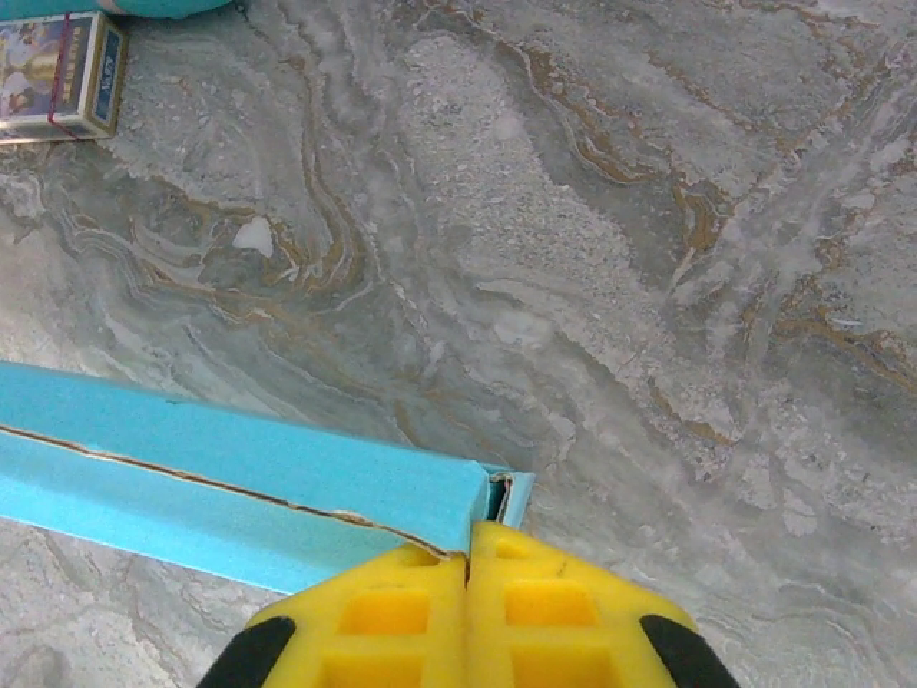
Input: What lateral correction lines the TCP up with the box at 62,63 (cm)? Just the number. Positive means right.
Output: -19.9
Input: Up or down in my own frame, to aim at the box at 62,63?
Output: up
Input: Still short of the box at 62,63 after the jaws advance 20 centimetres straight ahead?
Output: yes
